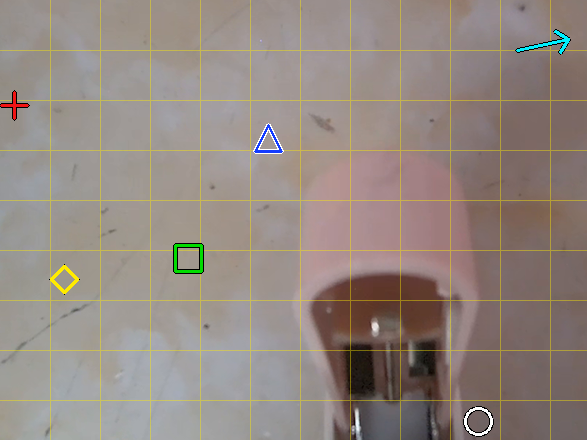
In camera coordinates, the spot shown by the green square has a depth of 130 mm.
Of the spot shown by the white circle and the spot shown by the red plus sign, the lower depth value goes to the spot shown by the white circle.
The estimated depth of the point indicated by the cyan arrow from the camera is 116 mm.
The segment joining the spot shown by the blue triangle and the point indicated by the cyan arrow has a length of 80 mm.
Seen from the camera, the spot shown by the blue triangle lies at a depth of 129 mm.
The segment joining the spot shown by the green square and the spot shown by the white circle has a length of 81 mm.
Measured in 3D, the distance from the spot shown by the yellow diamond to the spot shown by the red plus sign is 44 mm.
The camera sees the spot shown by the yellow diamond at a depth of 136 mm.
